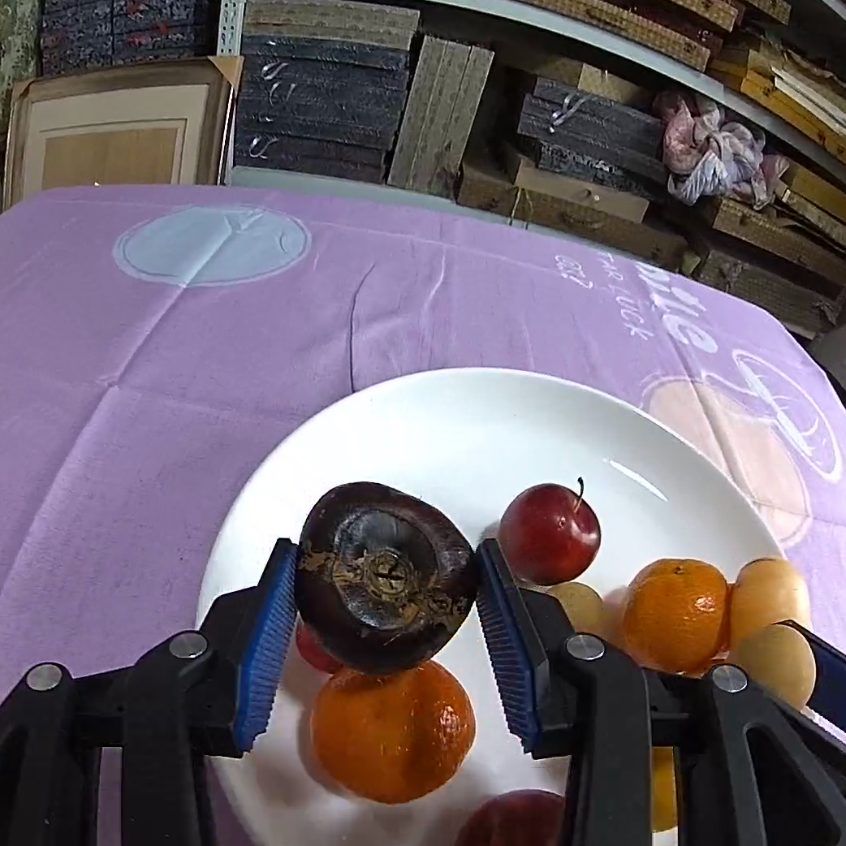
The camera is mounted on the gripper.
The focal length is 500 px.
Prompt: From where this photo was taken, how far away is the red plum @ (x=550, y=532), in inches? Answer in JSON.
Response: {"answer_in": 6.8}

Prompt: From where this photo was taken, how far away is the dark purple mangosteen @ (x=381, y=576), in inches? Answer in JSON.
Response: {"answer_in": 4.3}

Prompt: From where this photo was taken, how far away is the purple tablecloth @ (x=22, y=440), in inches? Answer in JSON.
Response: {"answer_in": 8.2}

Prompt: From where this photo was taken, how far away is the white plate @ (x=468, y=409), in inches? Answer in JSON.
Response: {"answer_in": 9.2}

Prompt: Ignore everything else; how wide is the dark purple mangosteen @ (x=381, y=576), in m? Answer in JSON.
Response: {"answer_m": 0.042}

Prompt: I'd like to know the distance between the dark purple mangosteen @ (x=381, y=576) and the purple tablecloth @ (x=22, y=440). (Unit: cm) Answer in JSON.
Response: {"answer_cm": 21.3}

